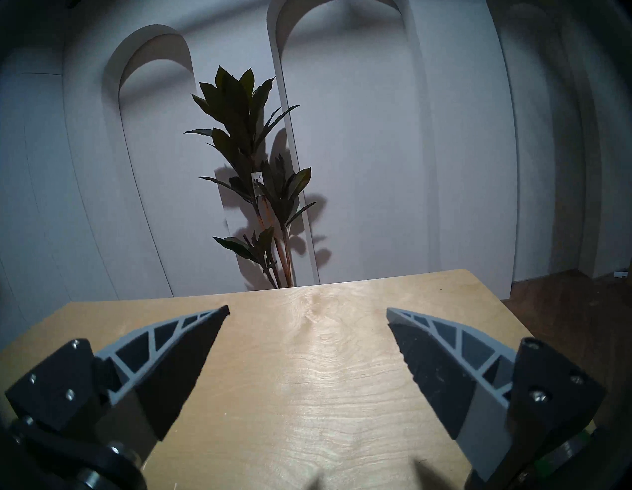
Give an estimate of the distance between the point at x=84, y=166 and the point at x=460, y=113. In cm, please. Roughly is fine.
Around 257 centimetres, point to point.
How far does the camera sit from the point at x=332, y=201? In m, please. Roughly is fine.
It's roughly 1.62 metres from the lens.
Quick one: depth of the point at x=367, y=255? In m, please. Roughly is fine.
Estimated at 1.71 metres.
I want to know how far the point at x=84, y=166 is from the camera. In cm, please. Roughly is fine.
Depth: 150 centimetres.
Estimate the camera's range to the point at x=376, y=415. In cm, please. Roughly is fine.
24 centimetres, roughly.
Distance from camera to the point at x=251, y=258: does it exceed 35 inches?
yes
